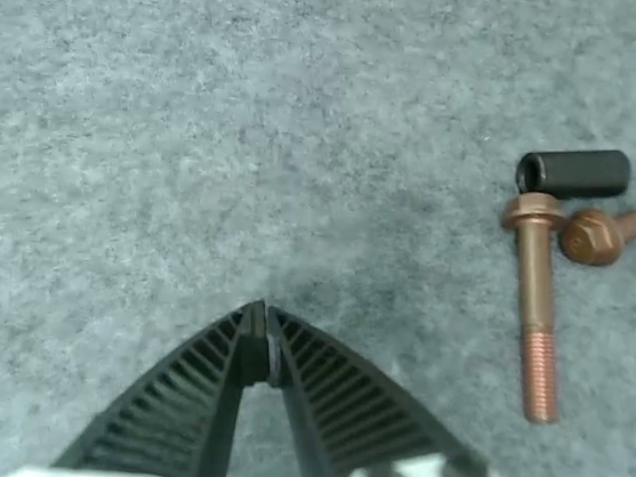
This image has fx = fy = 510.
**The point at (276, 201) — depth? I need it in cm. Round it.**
19

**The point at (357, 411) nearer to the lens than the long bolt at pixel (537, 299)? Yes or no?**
Yes.

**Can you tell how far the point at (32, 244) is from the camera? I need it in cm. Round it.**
17

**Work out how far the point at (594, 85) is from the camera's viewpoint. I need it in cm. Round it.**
22

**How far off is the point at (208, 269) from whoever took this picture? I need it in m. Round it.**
0.17

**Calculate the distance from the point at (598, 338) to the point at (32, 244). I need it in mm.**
193

